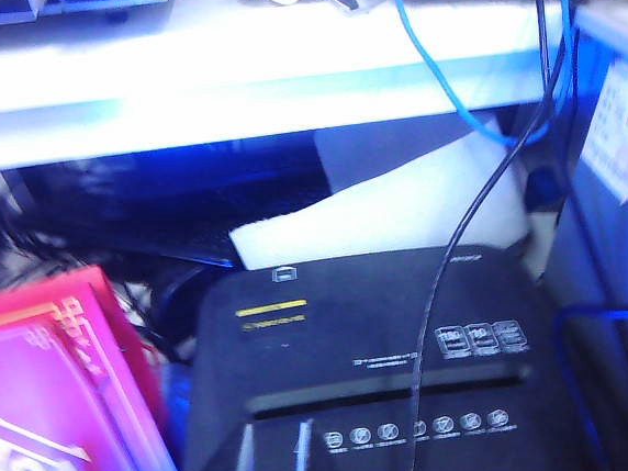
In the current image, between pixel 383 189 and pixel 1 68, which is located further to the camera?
pixel 383 189

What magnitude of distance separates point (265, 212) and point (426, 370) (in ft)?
1.171

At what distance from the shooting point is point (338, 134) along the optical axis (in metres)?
0.672

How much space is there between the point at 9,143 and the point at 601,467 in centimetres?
52.1

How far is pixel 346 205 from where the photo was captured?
0.530 metres

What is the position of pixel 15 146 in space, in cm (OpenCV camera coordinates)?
(-25.1, -7.5, 42.6)

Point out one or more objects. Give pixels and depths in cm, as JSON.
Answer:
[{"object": "shredder", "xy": [382, 373], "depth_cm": 41.8}]

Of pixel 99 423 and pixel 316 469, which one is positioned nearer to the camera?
pixel 316 469

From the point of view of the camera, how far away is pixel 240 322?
1.547ft

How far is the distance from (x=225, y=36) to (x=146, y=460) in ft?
1.387

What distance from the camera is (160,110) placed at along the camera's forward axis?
0.420m

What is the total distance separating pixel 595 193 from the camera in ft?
1.277

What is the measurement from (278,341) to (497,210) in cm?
27.6

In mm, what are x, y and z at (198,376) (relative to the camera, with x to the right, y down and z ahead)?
(-99, 121, 434)

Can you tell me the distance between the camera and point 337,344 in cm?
44.3

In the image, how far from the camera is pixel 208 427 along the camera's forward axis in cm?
39.8

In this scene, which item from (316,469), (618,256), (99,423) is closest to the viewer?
(316,469)

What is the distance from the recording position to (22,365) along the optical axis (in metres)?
0.463
